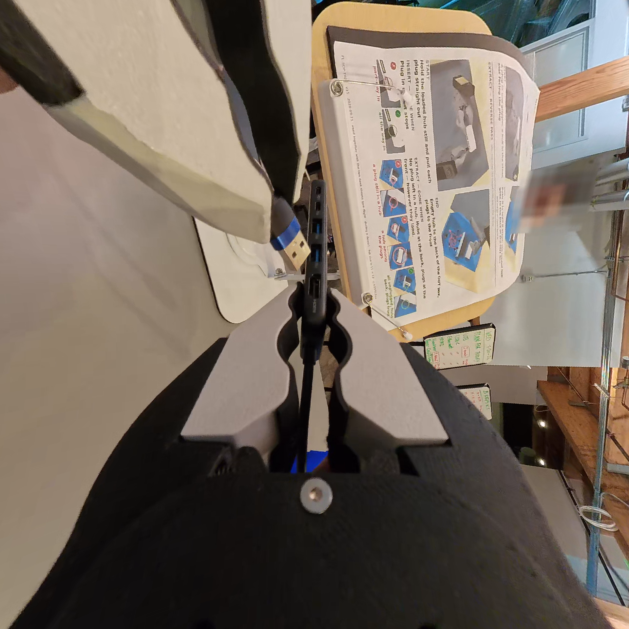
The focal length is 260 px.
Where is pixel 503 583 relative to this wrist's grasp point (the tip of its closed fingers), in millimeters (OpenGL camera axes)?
(28, -56, 113)

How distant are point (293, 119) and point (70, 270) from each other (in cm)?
22.0

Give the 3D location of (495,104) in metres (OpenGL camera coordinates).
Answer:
(0.211, 0.246, -0.308)

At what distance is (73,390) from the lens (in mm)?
197

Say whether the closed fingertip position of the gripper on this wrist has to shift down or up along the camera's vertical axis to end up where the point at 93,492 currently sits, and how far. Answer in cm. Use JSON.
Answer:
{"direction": "down", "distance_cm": 5.1}

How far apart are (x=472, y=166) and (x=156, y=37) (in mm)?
367

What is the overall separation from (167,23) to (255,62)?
0.088 ft

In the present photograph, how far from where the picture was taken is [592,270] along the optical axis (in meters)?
3.38

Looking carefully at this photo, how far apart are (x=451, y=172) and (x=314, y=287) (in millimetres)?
281

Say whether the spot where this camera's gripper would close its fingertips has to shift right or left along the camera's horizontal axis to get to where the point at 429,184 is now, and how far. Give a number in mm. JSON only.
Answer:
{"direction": "right", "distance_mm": 129}

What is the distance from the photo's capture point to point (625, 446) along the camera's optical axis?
374.3cm

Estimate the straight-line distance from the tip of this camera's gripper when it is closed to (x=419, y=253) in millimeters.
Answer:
204

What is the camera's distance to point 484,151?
313mm

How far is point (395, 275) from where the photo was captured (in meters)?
0.30

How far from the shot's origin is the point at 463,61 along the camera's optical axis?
0.926 feet

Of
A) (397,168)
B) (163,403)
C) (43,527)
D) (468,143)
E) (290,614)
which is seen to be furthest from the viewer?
(468,143)

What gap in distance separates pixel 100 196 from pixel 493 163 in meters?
0.42

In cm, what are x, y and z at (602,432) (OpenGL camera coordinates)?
(391.3, -160.9, -358.4)

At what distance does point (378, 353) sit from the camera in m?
0.09

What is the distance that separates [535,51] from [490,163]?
3.96 m

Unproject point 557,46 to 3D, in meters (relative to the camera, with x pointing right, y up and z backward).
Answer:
(2.398, 2.654, -2.609)

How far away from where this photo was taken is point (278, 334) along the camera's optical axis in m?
0.10

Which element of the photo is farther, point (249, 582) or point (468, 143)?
point (468, 143)

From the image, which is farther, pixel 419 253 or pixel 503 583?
pixel 419 253

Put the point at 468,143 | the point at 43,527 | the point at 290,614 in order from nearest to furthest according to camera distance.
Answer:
the point at 290,614, the point at 43,527, the point at 468,143

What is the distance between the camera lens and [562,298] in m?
3.60
